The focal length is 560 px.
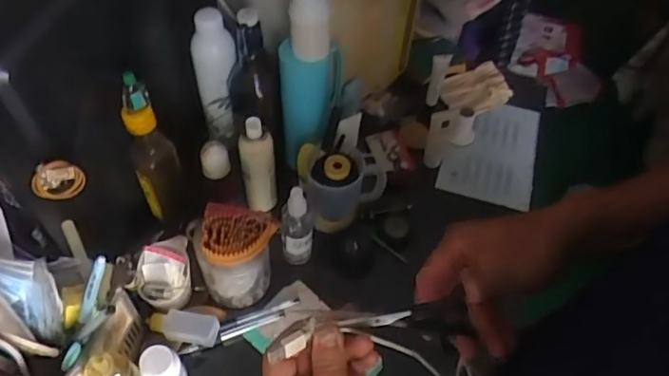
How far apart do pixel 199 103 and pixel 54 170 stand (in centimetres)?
29.9

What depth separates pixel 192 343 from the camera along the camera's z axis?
2.253 feet

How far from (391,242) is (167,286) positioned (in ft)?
0.999

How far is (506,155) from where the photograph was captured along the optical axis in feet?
2.993

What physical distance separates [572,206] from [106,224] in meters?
0.560

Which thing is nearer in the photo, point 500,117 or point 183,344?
point 183,344

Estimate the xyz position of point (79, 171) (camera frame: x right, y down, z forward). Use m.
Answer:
(-0.245, -0.016, 0.538)

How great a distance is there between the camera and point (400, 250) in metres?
0.789

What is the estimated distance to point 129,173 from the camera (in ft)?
2.394

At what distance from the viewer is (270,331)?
0.718 meters

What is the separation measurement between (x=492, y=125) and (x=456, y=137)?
0.084m

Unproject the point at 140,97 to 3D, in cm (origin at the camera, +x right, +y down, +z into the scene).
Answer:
(-20.8, -9.7, 59.8)

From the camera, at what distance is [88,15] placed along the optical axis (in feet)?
1.850

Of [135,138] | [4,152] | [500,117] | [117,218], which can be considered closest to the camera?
[4,152]

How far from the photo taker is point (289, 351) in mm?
404

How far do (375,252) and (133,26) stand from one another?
0.424 meters

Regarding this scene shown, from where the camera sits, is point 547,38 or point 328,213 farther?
point 547,38

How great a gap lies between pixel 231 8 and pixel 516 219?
20.62 inches

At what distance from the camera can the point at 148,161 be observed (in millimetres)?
656

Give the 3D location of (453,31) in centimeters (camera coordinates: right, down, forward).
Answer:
(21.7, -28.5, 102.0)

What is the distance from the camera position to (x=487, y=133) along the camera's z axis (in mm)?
941

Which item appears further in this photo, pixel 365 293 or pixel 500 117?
pixel 500 117

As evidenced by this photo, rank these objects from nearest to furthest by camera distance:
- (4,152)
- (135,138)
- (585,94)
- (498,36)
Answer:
(4,152) < (135,138) < (498,36) < (585,94)
